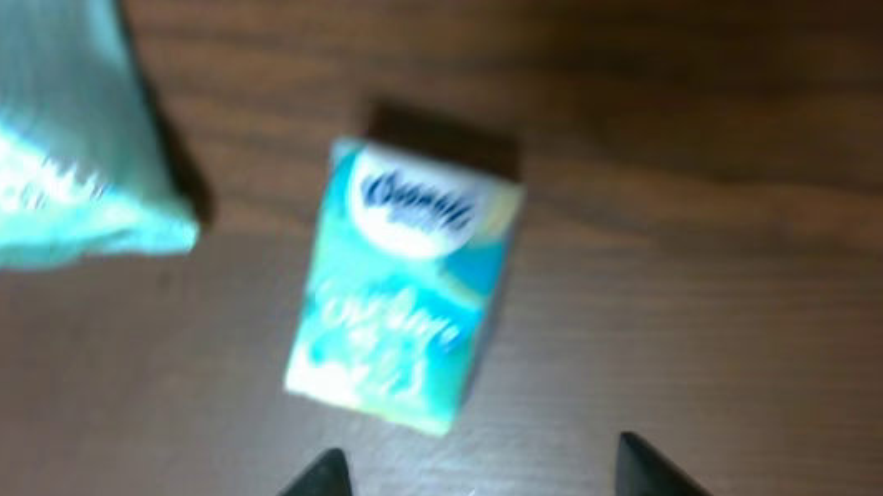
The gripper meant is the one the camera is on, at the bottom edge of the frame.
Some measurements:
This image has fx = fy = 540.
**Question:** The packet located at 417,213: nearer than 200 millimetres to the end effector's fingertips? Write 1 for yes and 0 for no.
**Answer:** 1

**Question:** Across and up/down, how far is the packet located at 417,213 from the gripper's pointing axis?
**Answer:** 14 millimetres to the left, 31 millimetres up

